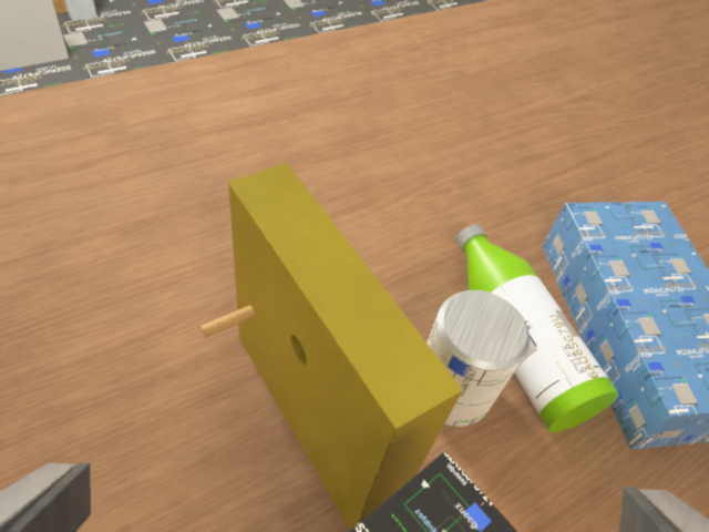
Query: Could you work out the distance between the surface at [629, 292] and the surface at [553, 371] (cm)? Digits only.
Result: 12
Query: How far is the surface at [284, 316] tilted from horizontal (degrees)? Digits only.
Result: 90
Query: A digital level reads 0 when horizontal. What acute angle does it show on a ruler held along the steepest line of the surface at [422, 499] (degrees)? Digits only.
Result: 0
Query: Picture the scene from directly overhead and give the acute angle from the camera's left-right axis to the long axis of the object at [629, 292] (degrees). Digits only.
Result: 82
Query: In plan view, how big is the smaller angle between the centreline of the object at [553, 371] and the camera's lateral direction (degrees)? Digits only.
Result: 69
